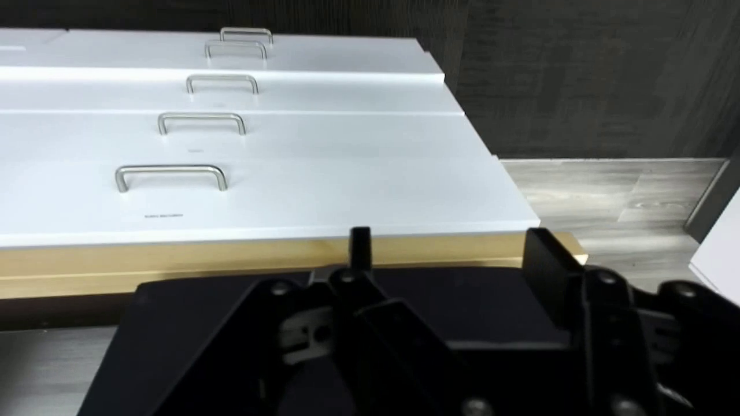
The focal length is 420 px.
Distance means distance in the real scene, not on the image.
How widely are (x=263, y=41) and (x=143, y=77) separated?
0.28m

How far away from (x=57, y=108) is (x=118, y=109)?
0.09m

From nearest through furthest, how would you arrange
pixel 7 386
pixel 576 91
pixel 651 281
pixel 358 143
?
pixel 7 386
pixel 358 143
pixel 576 91
pixel 651 281

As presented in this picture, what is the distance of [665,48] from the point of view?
4.026 feet

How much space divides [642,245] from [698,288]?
185.2 centimetres

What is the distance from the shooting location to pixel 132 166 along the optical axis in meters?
0.46

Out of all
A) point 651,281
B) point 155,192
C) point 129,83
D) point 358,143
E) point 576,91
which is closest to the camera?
point 155,192

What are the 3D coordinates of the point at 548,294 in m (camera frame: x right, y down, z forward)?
(0.060, 0.029, 0.144)

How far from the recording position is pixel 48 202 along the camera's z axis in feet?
1.44

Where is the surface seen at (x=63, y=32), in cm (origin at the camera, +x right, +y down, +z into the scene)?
(-67.8, -39.0, 93.1)

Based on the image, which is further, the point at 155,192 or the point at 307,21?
the point at 307,21

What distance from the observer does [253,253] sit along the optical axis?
1.310 feet

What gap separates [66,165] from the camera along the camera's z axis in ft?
1.64

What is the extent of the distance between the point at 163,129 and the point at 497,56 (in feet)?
3.08

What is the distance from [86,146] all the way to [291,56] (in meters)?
0.44

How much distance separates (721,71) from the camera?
1.29m

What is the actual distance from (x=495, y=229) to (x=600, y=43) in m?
1.03

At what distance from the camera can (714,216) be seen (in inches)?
60.87

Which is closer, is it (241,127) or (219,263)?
(219,263)

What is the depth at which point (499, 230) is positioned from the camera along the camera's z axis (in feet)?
1.49

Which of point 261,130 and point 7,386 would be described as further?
point 261,130

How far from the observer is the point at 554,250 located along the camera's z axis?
0.14 meters

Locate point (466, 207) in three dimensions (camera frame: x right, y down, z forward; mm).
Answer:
(104, -2, 470)
